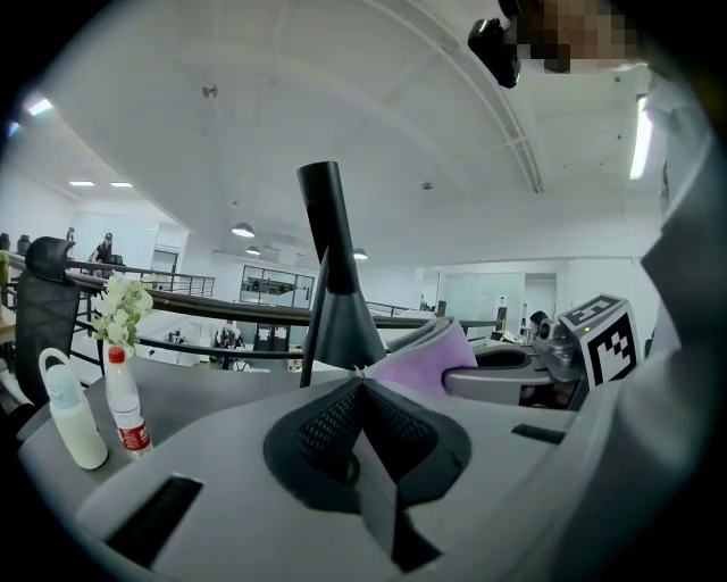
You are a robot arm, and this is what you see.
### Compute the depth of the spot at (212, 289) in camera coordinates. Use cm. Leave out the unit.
460

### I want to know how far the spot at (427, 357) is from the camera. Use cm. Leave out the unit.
16

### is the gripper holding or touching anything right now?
No, the jaws don't appear to be gripping anything.

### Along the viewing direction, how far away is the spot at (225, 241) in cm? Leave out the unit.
469

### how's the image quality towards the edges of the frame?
Fisheye-distorted, with dark vignetted corners

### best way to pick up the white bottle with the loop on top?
Grasp its body or loop, keep upright

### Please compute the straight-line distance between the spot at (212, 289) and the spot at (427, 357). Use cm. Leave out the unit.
675

